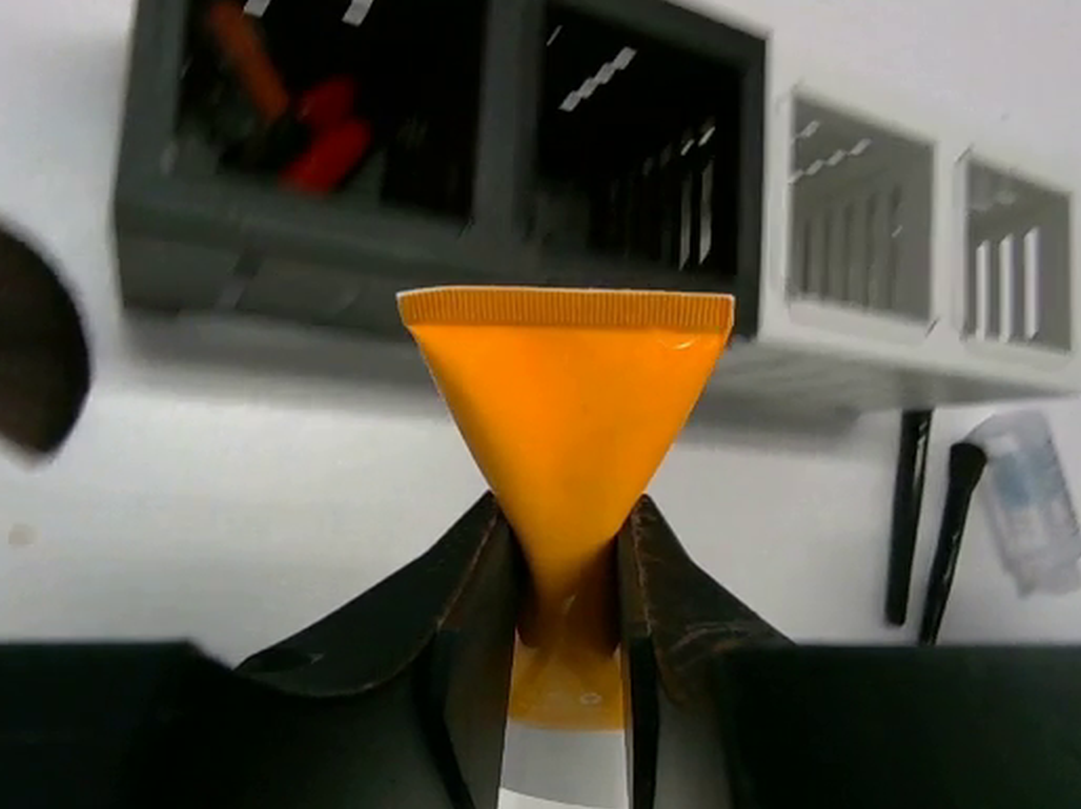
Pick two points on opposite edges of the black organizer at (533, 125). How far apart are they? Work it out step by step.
Physical size ≈ 18.8 cm
Edge pixels: (126, 113), (761, 127)
Size in the image = √((761 − 126)² + (127 − 113)²) = 635 px
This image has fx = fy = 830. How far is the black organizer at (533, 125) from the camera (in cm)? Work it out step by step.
Depth = focal length × physical size / size in the image = 830 × 18.8 / 635 = 24.6 cm
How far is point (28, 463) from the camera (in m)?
0.281
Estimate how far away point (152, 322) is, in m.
0.302
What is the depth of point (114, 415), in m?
0.294
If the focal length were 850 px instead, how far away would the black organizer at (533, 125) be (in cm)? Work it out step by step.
Depth = focal length × physical size / size in the image = 850 × 18.8 / 635 = 25.2 cm
